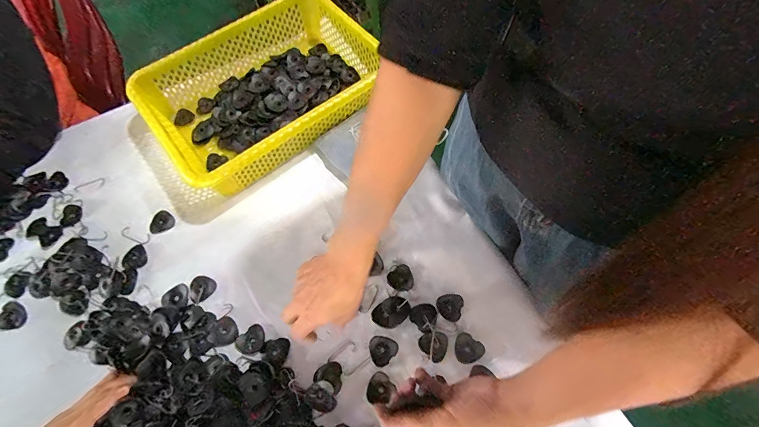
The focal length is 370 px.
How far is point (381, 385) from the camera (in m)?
0.444
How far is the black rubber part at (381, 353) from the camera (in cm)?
46.1
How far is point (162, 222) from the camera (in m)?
0.556
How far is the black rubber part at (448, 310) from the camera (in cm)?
48.6
